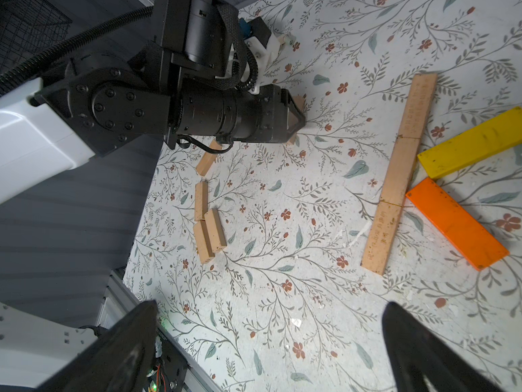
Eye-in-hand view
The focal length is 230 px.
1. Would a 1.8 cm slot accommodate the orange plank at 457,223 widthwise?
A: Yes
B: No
B: No
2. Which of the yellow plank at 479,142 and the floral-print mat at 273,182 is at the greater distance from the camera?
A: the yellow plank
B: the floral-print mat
B: the floral-print mat
